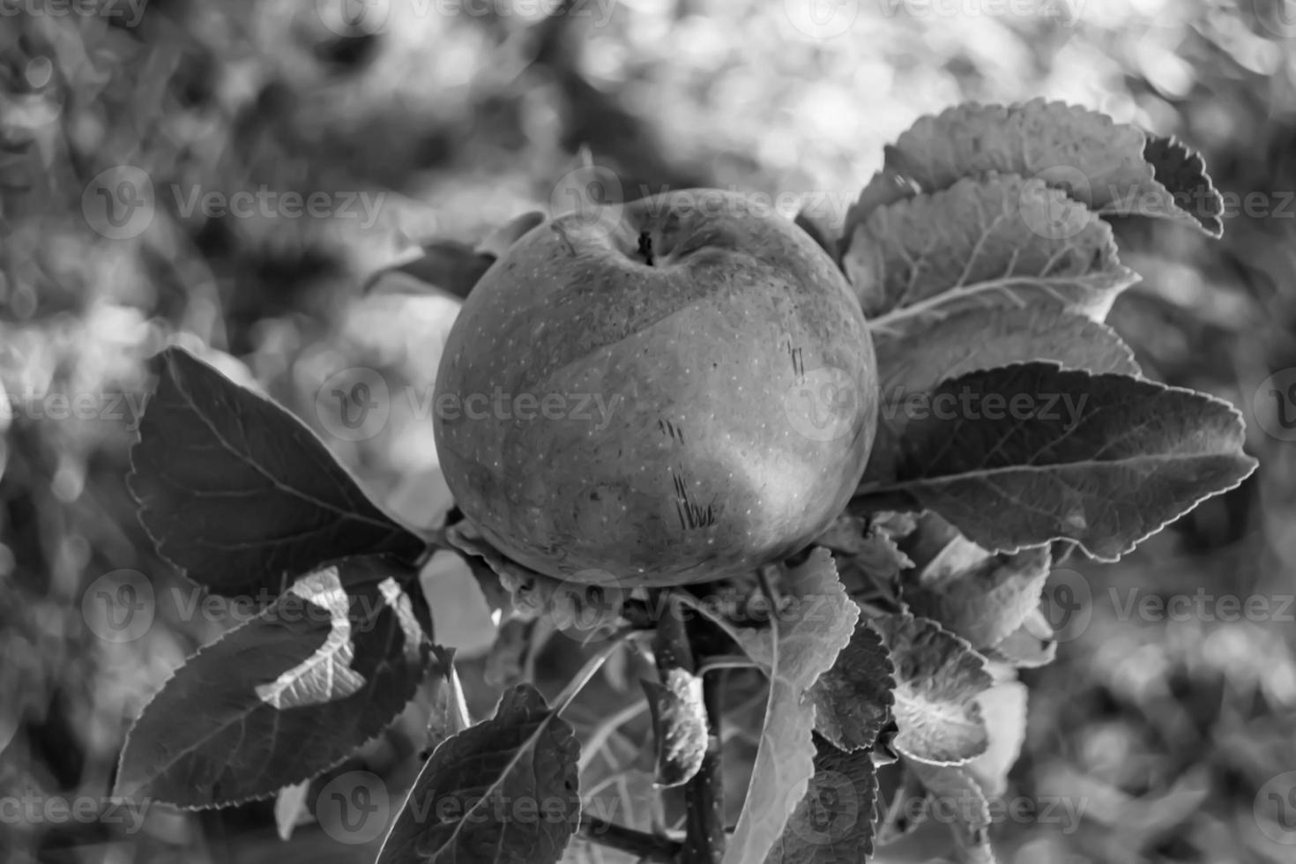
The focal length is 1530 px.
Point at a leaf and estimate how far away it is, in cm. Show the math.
Location: (1067, 456)
Edges: (860, 487), (1254, 460)
Size in pixels = sqrt((1254 - 860)**2 + (487 - 460)**2) = 395 px
True size ~ 7.2 cm
Depth = focal length * true size / size in pixels = 1530 * 7.2 / 395 = 27.9 cm
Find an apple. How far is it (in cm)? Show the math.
Location: (659, 391)
Edges: (437, 446), (868, 345)
Size in pixels = sqrt((868 - 437)**2 + (446 - 345)**2) = 443 px
True size ~ 7.5 cm
Depth = focal length * true size / size in pixels = 1530 * 7.5 / 443 = 25.9 cm
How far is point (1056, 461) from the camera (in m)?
0.284
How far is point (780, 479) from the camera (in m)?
0.258
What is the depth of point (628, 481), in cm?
25.3
